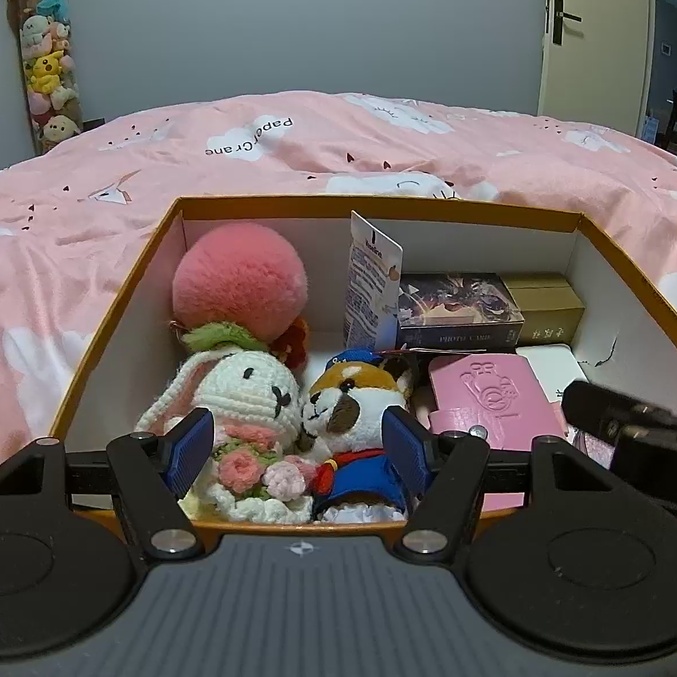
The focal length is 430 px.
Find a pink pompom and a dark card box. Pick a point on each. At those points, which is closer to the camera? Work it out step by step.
Pink pompom: pixel (241, 286), depth: about 23.5 cm
Dark card box: pixel (459, 309), depth: about 26.7 cm
Depths: 23.5 < 26.7
Closer to the camera: pink pompom
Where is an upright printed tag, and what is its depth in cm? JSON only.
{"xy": [370, 280], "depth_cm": 24.8}
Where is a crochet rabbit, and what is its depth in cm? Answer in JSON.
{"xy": [241, 390], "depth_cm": 20.5}
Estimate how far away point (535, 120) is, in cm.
107.9
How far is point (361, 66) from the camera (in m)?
1.79
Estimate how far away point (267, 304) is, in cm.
24.3
